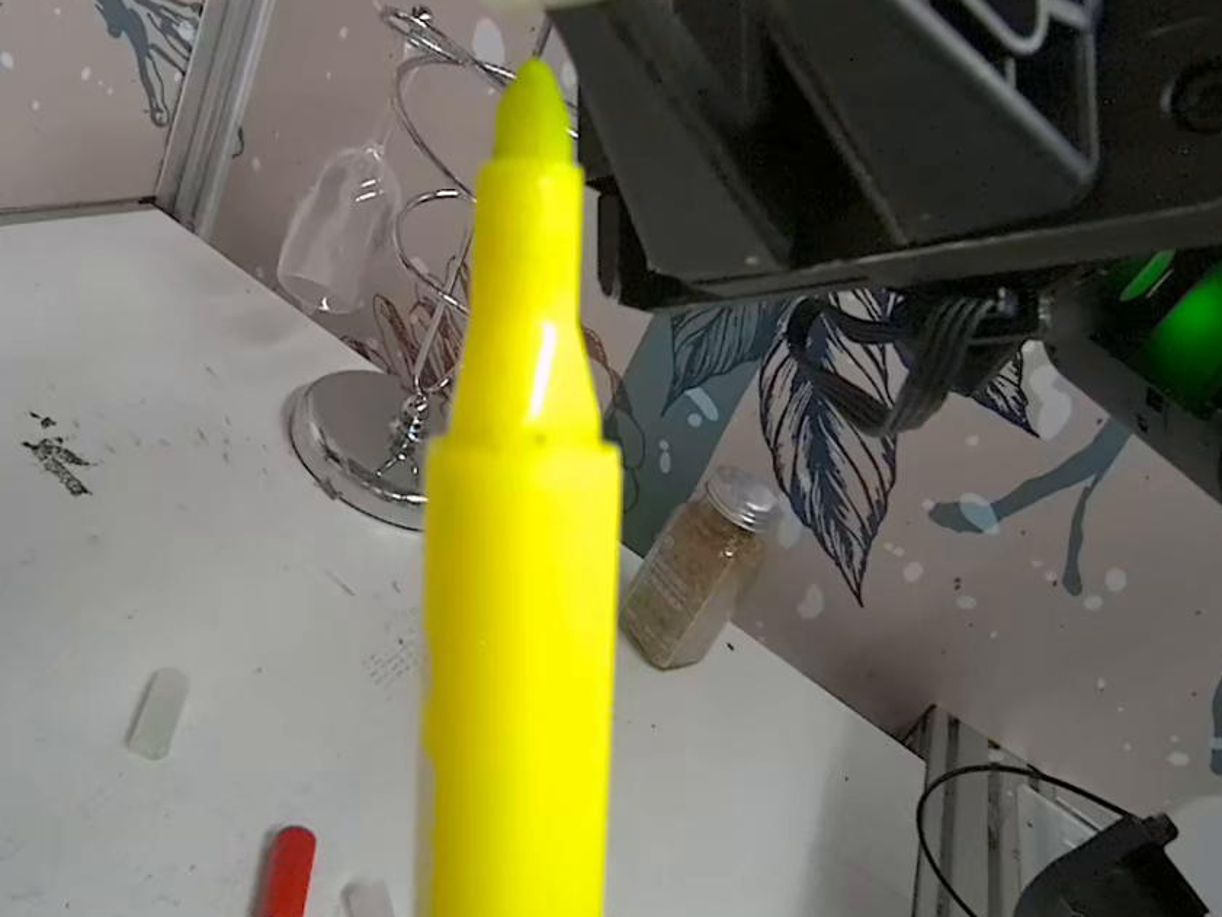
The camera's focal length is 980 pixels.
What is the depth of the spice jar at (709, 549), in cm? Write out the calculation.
Real size ~ 12.3 cm
Edge pixels: (645, 656), (756, 474)
Apparent size = sqrt((756 - 645)**2 + (656 - 474)**2) = 213 px
Depth = focal length * real size / apparent size = 980 * 12.3 / 213 = 56.6 cm
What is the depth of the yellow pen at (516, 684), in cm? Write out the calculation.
Real size ~ 1.3 cm
Edge pixels: (429, 682), (610, 688)
Apparent size = sqrt((610 - 429)**2 + (688 - 682)**2) = 181 px
Depth = focal length * real size / apparent size = 980 * 1.3 / 181 = 7.0 cm
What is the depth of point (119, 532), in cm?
49.9
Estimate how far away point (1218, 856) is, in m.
0.355
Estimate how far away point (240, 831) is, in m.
0.392
